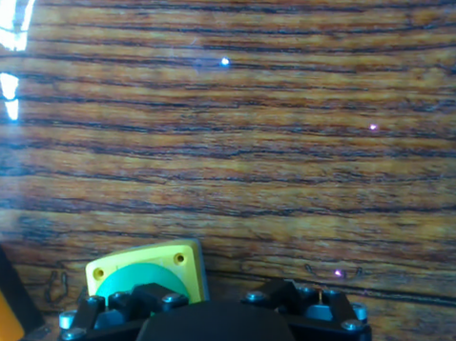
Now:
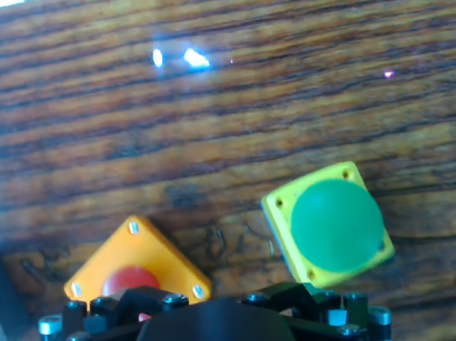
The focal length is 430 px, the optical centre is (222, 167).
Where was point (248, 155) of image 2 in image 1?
[115, 203]
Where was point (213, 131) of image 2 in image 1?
[85, 169]
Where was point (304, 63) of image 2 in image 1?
[200, 117]
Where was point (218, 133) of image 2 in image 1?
[90, 172]
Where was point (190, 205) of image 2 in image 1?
[41, 242]
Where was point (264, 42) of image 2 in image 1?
[163, 85]
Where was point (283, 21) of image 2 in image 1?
[189, 68]
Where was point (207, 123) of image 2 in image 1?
[81, 158]
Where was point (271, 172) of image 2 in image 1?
[135, 226]
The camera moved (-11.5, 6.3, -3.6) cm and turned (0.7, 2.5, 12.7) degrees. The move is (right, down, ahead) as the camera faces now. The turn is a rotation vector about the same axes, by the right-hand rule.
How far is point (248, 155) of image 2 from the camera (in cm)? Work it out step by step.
Match in image 1: (115, 203)
Lens distortion: small
With the camera's turn undone = (115, 203) rotated by (-0.7, -2.5, -12.7) degrees = (106, 234)
Parallax in x = 106 - 248 = -142 px
Pixels from centre = 106 - 222 = -116 px
Depth = (focal length · move right - pixels from centre · move ahead) / parallax = (430 · (-11.5) - (-116) · (-3.6)) / (-142) = (-4945 - 417.6) / (-142) = -5362.6 / (-142) = 37.8 cm
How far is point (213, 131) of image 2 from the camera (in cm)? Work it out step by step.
Match in image 1: (85, 169)
Lens distortion: small
With the camera's turn undone = (85, 169) rotated by (-0.7, -2.5, -12.7) degrees = (69, 207)
Parallax in x = 69 - 213 = -144 px
Pixels from centre = 69 - 222 = -153 px
Depth = (focal length · move right - pixels from centre · move ahead) / parallax = (430 · (-11.5) - (-153) · (-3.6)) / (-144) = (-4945 - 550.8) / (-144) = -5495.8 / (-144) = 38.2 cm
